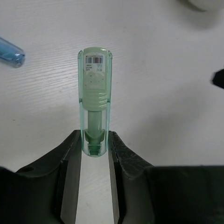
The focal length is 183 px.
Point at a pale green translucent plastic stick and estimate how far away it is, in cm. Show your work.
Pixel: (95, 94)
Endpoints: (95, 47), (95, 156)
Size in pixels = 156 − 47 = 109 px
Actual size ≈ 8.3 cm
Depth = focal length × actual size ÷ size in pixels = 183 × 8.3 ÷ 109 = 13.9 cm
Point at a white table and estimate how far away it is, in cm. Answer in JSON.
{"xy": [161, 116], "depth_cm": 28.9}
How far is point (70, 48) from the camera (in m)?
0.247
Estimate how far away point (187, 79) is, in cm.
31.6
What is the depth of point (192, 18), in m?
0.335
